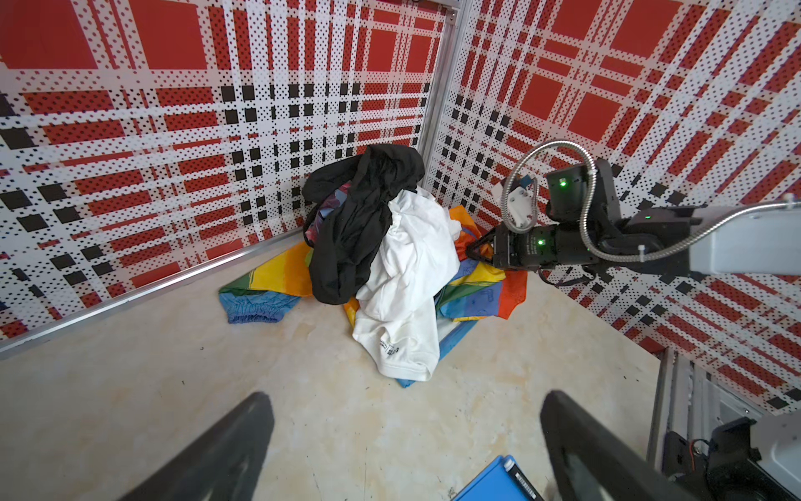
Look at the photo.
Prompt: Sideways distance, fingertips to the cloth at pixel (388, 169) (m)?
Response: Left by 0.022 m.

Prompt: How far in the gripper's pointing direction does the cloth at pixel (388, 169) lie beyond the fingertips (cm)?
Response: 39.9 cm.

